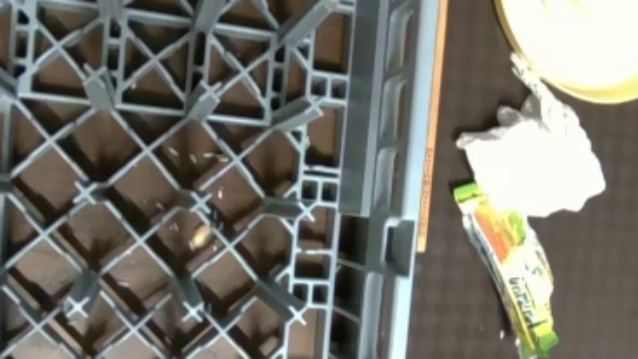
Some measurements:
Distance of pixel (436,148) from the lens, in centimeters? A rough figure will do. About 40 cm
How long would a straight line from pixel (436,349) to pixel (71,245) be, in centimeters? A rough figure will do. About 26 cm
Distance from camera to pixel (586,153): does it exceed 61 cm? Nope
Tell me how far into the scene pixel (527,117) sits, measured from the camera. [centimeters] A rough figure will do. About 40 cm
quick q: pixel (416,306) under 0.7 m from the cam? Yep
